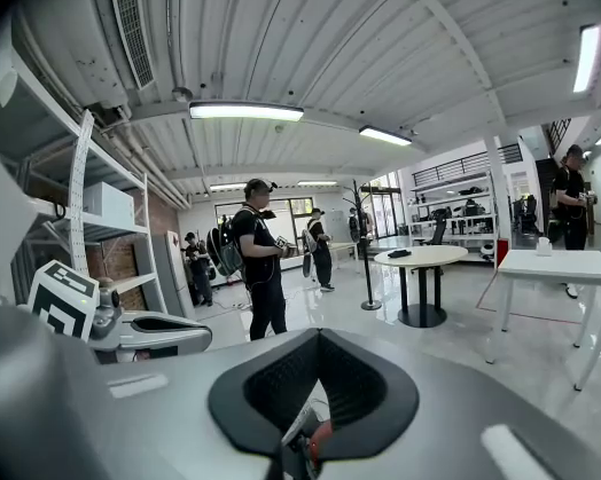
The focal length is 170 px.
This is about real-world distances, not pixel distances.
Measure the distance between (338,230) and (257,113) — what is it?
4.38 metres

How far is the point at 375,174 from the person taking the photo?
4.74 metres

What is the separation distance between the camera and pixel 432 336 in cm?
116.3

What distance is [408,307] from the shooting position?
1771 mm

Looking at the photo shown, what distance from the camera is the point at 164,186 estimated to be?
301.9 cm

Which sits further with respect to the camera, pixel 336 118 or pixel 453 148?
pixel 453 148

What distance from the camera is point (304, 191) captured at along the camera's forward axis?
5330 mm

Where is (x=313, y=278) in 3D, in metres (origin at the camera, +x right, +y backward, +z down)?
(0.313, -4.136, 0.951)

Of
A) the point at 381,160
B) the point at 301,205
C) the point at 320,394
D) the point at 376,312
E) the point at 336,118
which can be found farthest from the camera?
the point at 301,205

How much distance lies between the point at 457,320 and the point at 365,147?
3.57m

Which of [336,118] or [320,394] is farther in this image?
[336,118]

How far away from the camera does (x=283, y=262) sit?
5.82 meters

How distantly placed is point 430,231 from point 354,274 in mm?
2185

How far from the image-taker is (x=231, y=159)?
3.30m

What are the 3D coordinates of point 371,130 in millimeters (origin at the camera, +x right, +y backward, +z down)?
(944, -2084, -1558)

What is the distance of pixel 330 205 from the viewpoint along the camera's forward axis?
5.61m

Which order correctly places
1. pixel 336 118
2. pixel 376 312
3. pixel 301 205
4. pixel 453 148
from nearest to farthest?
pixel 376 312 → pixel 336 118 → pixel 453 148 → pixel 301 205

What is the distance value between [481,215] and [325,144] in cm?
322.3

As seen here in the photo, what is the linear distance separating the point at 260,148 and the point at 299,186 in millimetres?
2381

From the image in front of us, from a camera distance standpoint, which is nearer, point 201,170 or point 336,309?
point 336,309

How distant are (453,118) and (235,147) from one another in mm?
3911

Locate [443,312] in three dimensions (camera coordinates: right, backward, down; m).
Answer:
(1.556, -1.432, 0.788)

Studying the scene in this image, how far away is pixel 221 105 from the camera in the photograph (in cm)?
136.6
